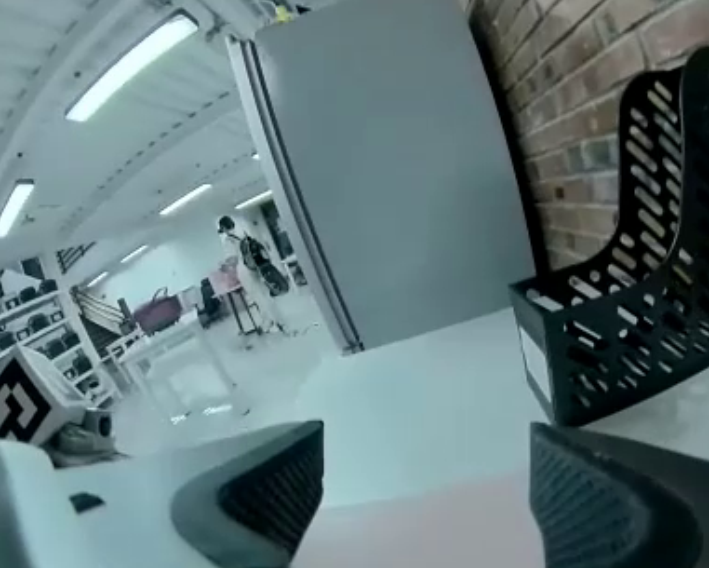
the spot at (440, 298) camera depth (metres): 0.655
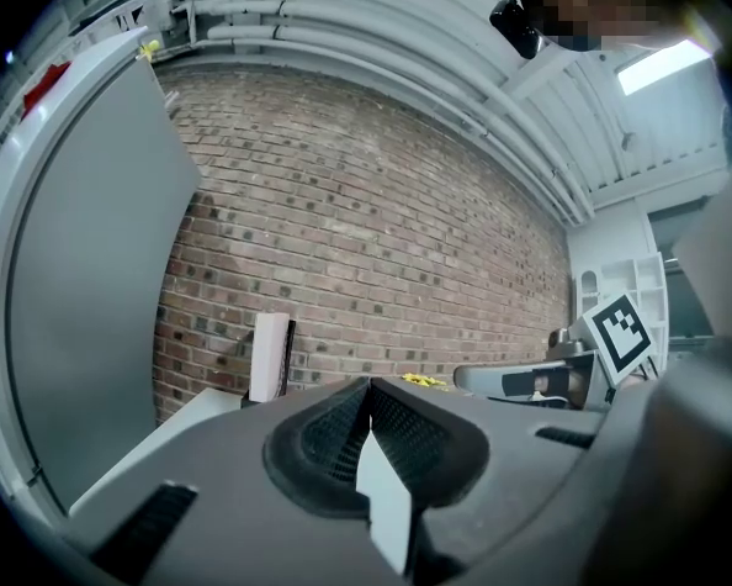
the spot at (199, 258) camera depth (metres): 0.532
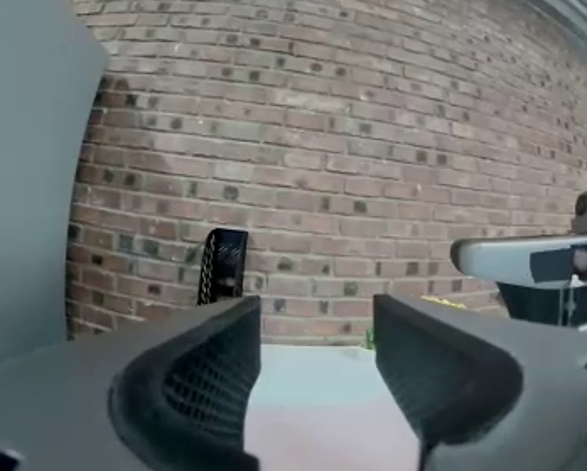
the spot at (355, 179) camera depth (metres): 0.697
